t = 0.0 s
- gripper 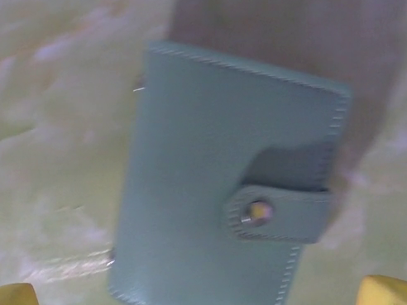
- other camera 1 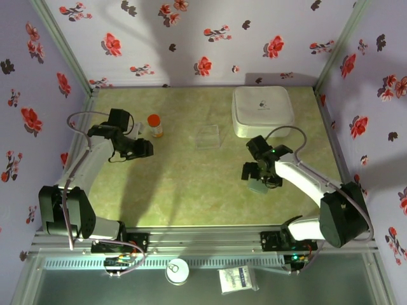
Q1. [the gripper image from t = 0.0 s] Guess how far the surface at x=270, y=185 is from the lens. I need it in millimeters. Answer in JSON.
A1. {"answer_mm": 120}

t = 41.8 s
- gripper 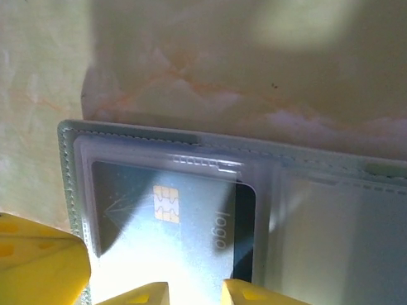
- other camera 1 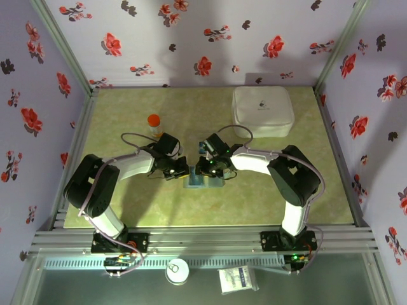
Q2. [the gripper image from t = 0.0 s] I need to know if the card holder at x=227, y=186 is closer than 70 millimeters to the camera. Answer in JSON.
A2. {"answer": false}

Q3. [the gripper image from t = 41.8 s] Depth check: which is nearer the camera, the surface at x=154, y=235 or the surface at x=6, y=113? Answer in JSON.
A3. {"answer": "surface at x=154, y=235"}

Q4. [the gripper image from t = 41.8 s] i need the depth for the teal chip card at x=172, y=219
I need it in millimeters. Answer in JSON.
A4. {"answer_mm": 93}

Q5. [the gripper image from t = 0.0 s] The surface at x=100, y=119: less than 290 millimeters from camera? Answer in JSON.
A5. {"answer": true}

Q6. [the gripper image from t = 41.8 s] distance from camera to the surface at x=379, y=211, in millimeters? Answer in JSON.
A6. {"answer_mm": 72}

